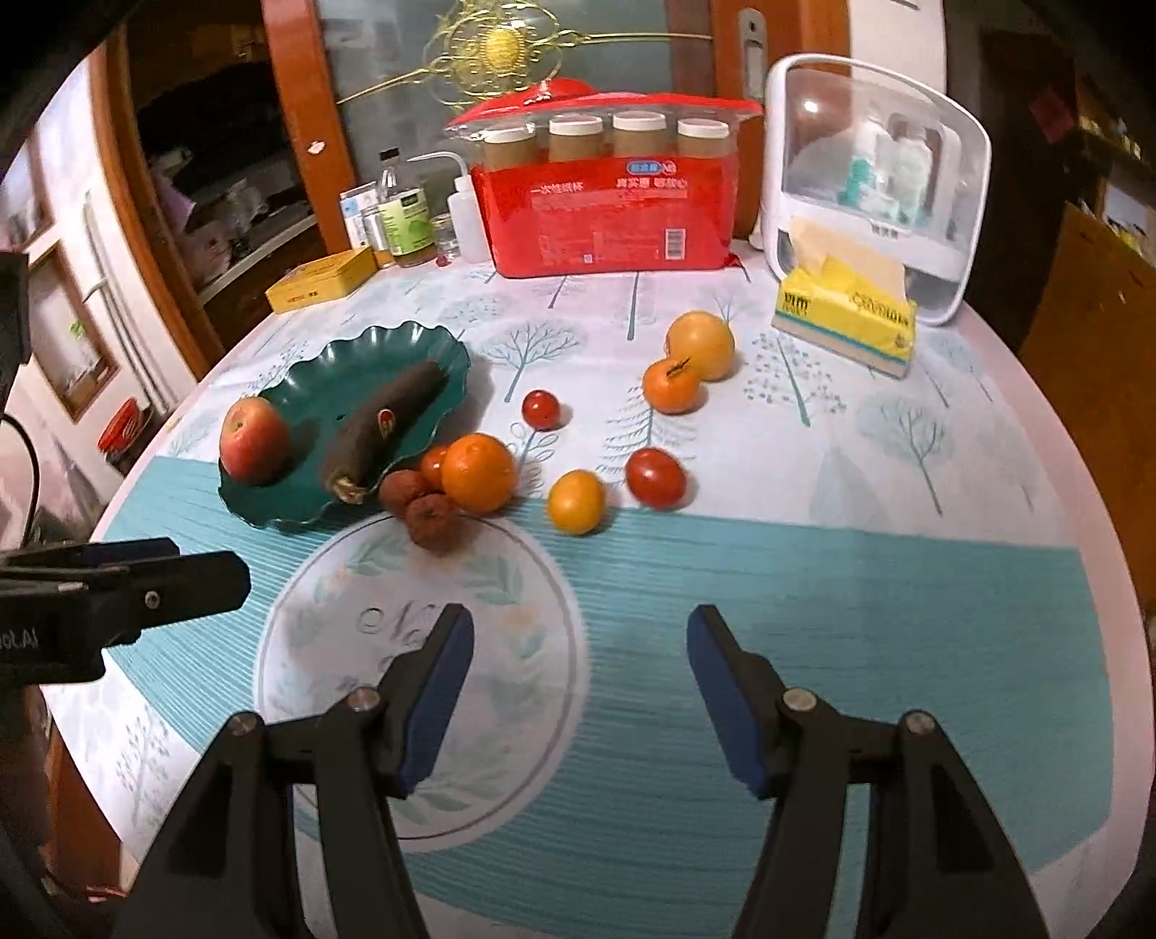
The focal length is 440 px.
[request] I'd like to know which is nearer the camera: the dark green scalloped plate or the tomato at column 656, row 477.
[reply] the tomato
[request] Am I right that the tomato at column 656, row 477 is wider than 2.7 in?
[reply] no
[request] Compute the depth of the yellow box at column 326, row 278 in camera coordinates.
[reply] approximately 20.7 in
